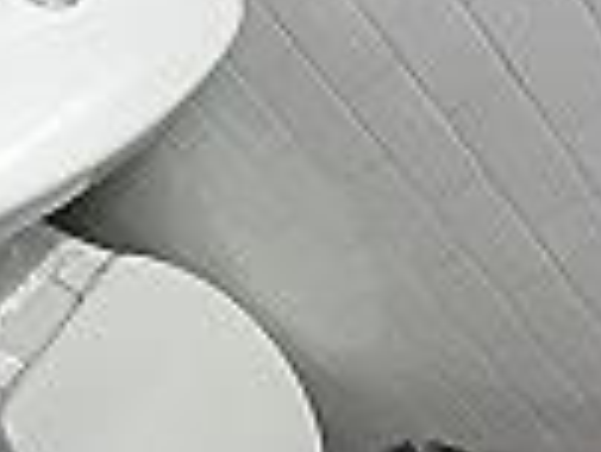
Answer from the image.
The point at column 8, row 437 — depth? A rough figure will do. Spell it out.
five hundred fifty-four millimetres
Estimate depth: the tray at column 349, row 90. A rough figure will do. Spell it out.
not in this picture
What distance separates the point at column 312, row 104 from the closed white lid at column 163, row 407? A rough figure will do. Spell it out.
four hundred sixteen millimetres
